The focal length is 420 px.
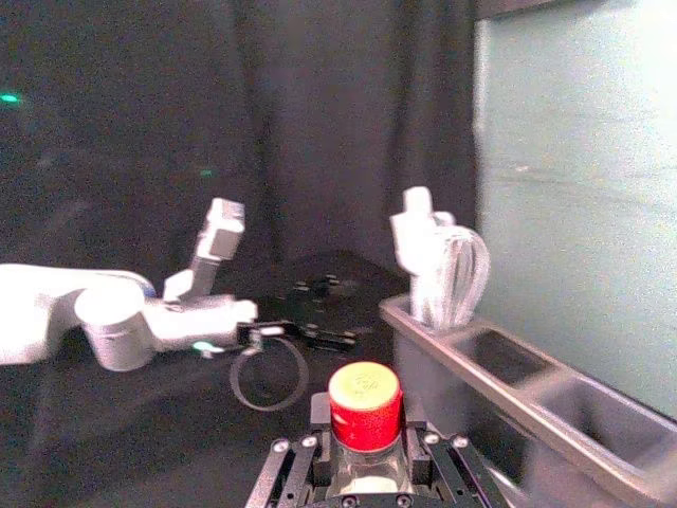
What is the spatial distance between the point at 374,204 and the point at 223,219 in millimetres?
646

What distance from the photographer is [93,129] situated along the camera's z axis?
714 mm

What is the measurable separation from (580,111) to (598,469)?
0.711m

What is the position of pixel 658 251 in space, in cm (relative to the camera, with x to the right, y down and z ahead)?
(53.4, -0.6, 68.7)

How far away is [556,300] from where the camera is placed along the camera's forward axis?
87.1 cm

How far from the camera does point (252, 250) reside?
0.892 meters

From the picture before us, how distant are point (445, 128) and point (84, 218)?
2.471 feet

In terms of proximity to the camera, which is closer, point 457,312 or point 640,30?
point 457,312

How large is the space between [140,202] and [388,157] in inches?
20.69

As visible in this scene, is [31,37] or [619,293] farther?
[619,293]

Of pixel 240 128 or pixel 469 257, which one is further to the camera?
pixel 240 128

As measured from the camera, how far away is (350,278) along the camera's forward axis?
2.751 feet

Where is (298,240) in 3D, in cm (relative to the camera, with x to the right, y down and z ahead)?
(-8.7, -3.2, 93.8)

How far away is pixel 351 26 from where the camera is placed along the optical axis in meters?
0.812

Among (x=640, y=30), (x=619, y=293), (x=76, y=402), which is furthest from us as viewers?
(x=619, y=293)

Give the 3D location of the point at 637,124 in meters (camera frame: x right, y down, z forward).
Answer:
(0.486, -0.212, 0.670)

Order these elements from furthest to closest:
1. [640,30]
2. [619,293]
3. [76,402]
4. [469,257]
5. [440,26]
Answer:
[440,26], [619,293], [640,30], [76,402], [469,257]

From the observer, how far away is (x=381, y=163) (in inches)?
36.78

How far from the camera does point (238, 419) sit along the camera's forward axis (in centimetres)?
47.6

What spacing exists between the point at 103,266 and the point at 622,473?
2.757 feet

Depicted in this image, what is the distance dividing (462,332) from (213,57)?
0.665 meters

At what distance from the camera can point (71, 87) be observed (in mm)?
684

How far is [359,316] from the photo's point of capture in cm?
70.4
